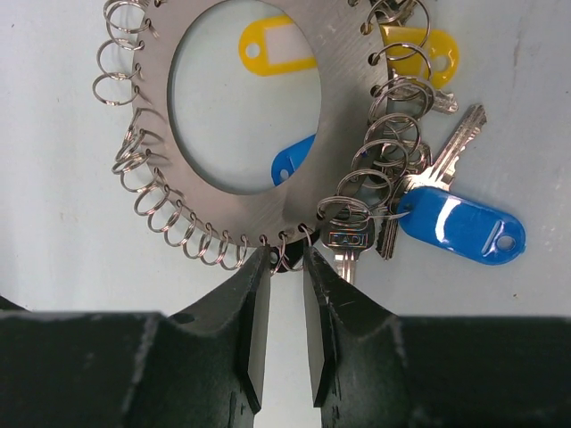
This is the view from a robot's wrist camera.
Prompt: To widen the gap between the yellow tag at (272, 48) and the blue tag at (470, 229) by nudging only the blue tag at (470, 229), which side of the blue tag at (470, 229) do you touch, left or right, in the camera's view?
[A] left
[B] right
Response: A

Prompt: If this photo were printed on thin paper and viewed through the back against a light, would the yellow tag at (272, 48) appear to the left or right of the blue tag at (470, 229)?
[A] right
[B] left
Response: A

